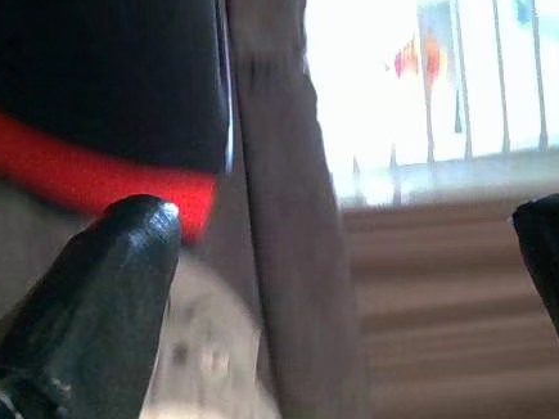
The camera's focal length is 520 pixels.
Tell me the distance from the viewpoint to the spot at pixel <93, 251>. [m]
~0.076m.

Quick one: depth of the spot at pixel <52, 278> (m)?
~0.071m.

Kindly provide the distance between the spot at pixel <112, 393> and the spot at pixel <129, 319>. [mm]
~10mm.

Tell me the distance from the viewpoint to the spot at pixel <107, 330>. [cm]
~6.9cm.

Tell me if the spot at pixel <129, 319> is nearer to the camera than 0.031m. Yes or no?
No.

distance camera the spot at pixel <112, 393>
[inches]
~2.8in.

